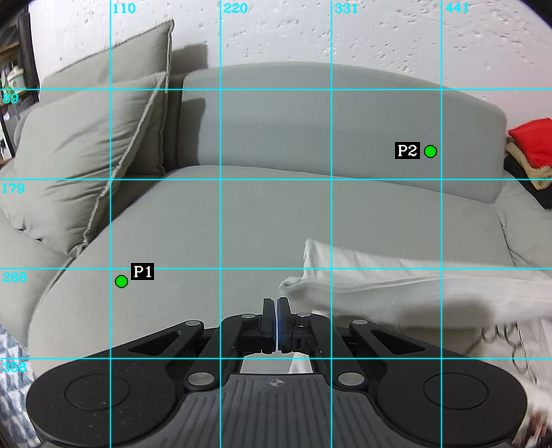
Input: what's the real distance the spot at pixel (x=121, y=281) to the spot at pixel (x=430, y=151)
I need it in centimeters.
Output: 63.9
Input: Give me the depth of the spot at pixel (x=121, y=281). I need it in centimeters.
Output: 32.3
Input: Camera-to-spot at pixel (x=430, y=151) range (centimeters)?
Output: 46.7
